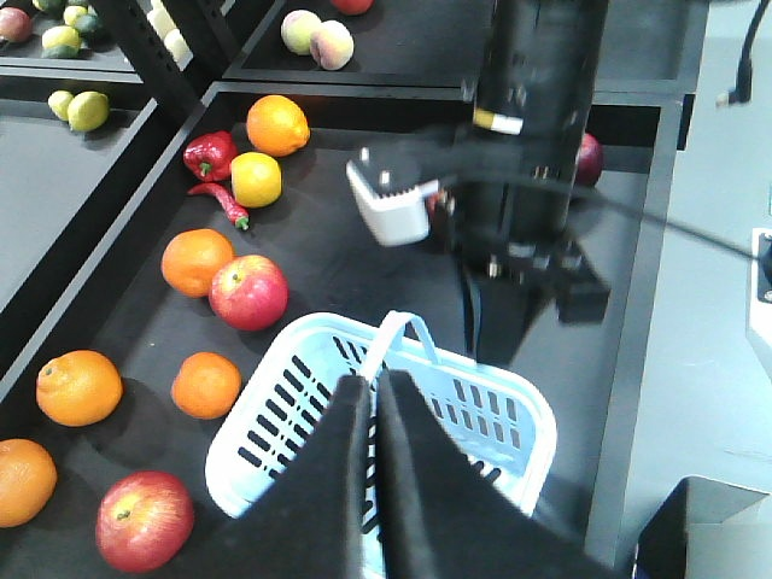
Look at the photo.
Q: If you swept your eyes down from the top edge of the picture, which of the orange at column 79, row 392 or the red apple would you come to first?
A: the orange
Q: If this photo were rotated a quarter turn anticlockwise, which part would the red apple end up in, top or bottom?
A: bottom
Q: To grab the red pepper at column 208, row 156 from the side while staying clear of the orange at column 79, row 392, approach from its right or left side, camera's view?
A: right
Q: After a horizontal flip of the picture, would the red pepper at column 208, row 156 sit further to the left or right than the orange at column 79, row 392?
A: left
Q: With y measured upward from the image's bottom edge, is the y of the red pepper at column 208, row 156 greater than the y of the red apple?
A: yes
